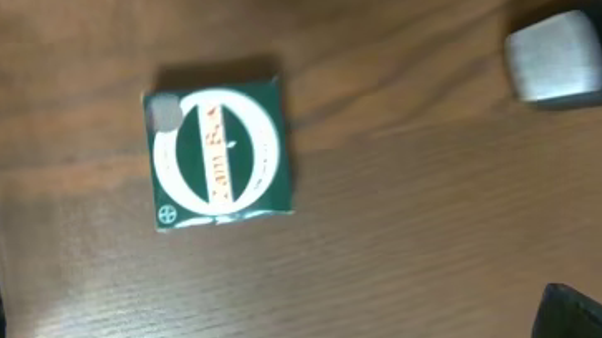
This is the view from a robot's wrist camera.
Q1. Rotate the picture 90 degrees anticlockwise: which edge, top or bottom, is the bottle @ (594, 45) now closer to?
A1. top

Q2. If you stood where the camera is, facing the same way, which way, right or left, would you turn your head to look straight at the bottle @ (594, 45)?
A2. right

